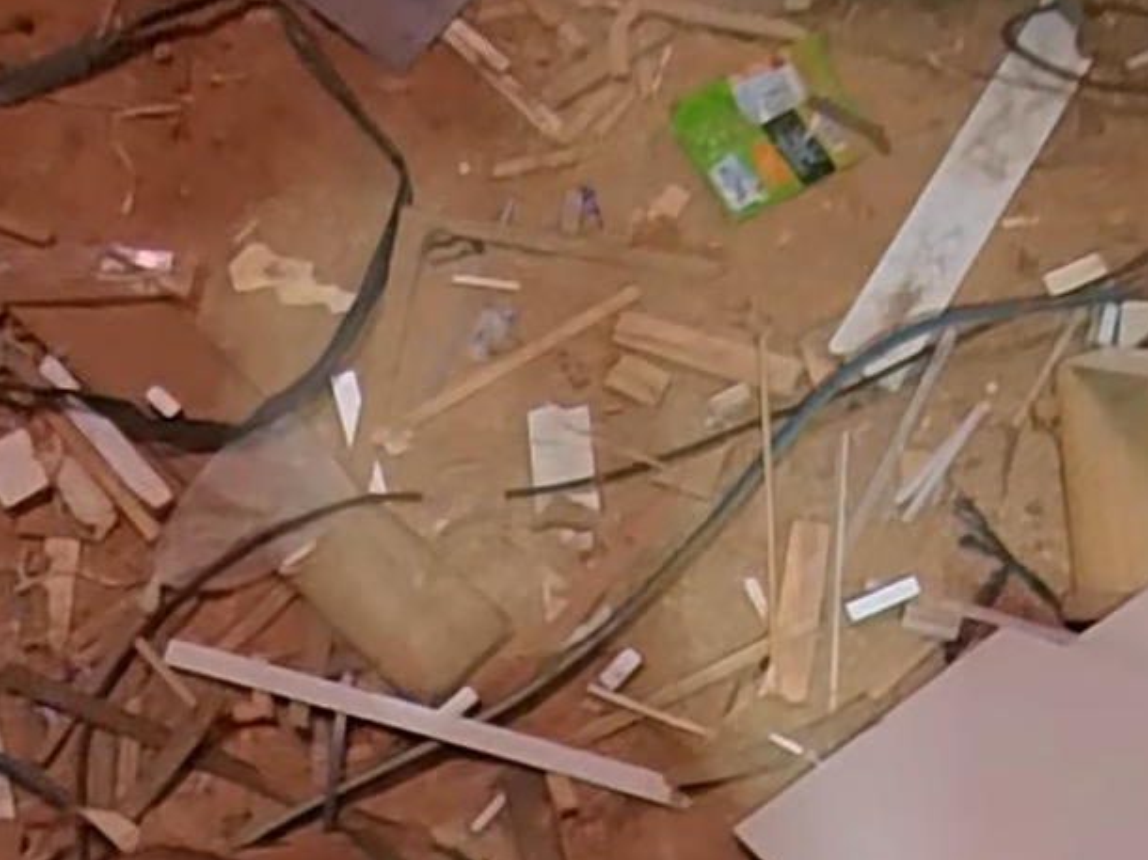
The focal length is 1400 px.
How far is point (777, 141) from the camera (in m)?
1.41
